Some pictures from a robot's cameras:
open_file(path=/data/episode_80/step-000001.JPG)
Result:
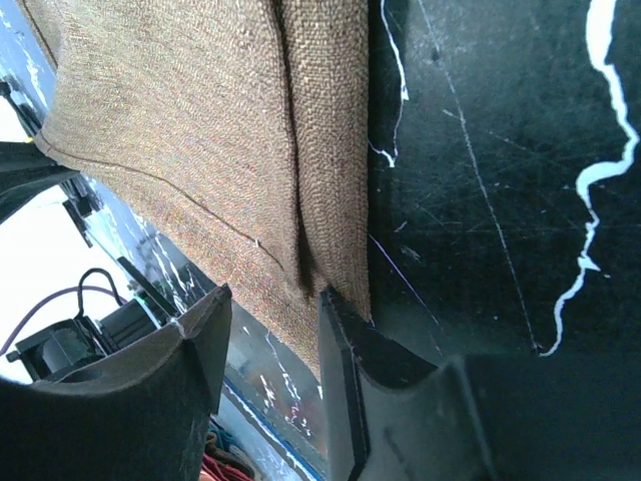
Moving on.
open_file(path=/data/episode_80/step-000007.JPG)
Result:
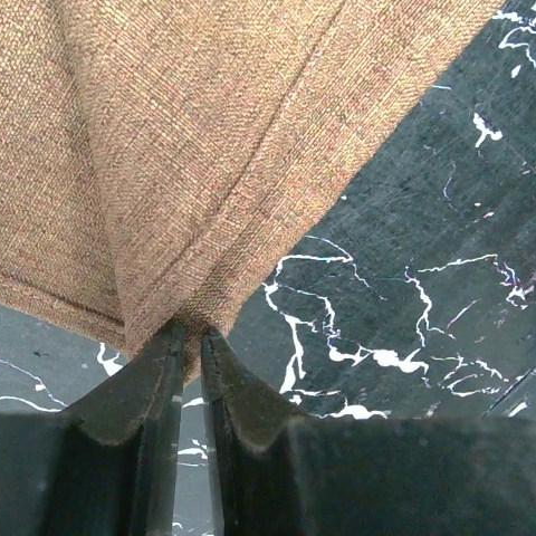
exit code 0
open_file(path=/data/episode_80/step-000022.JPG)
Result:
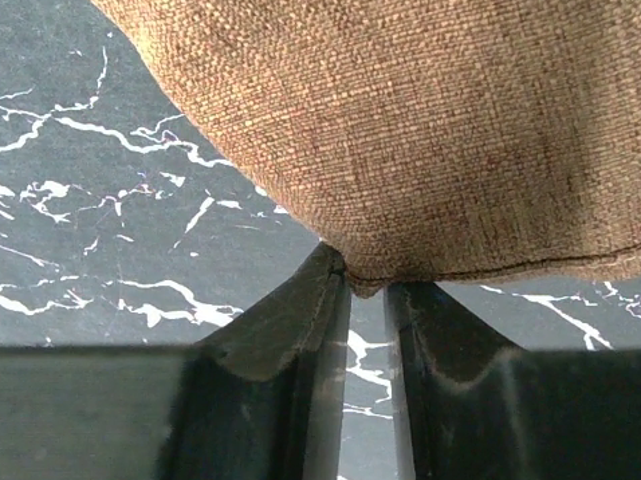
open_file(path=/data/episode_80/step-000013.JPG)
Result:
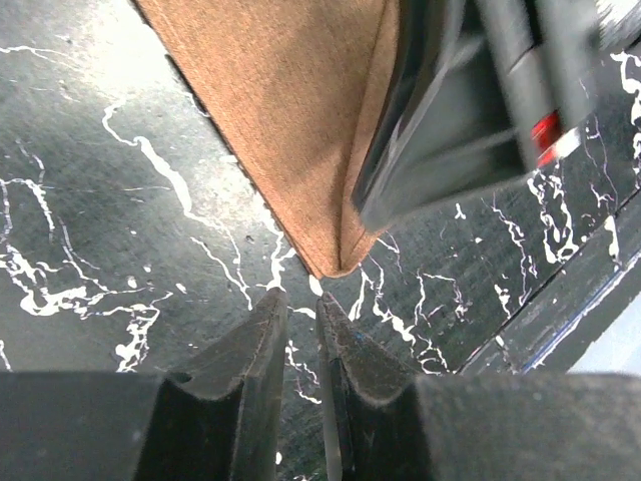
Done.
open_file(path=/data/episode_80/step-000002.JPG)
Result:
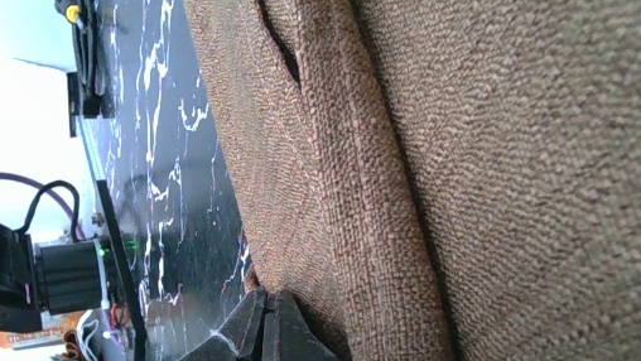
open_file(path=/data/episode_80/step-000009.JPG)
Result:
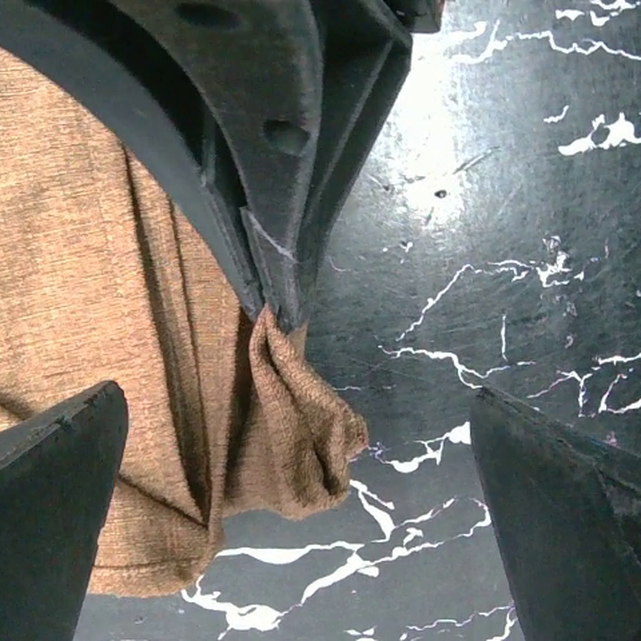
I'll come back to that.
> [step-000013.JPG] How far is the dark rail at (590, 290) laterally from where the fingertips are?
Right by 301 mm
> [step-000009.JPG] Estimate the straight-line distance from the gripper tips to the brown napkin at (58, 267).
Approx. 95 mm
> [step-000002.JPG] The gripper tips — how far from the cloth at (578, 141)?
Approx. 98 mm
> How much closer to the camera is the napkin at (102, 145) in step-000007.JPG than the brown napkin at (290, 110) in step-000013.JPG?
133 mm
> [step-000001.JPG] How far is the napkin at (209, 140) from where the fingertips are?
Approx. 56 mm
